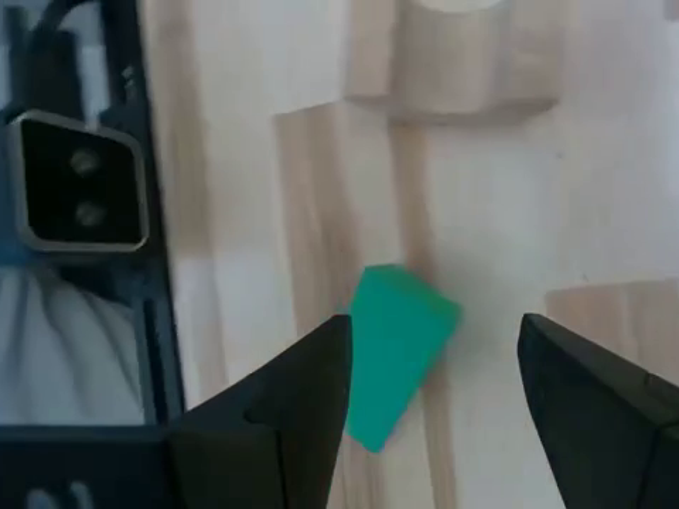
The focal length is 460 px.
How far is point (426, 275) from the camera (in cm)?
14.8
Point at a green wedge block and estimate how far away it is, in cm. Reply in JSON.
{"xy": [405, 317], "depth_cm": 12.8}
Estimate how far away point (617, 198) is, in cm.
13.0
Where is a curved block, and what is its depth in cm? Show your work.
Position in the image: (449, 64)
Edges: (350, 60), (559, 60)
Size in the image = 559 - 350 = 209 px
True size ~ 5.4 cm
Distance = focal length * true size / size in the image = 460 * 5.4 / 209 = 11.9 cm
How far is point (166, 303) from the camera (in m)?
0.18
